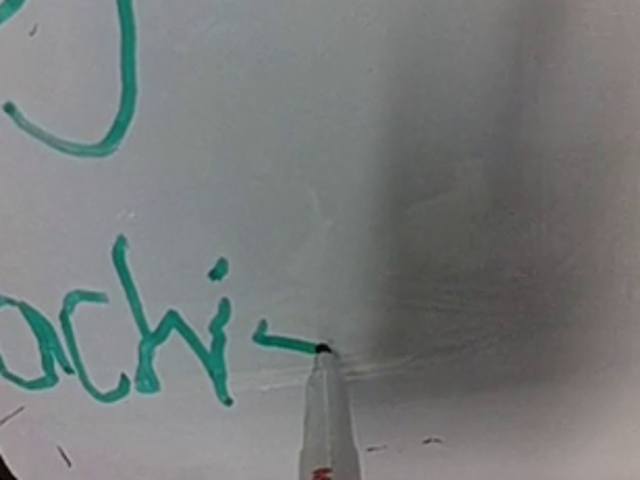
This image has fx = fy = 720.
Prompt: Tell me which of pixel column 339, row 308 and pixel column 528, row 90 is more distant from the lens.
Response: That's pixel column 339, row 308.

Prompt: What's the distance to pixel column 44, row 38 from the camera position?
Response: Approximately 11.8 centimeters.

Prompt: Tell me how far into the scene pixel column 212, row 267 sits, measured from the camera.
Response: It's 14.1 centimeters away.

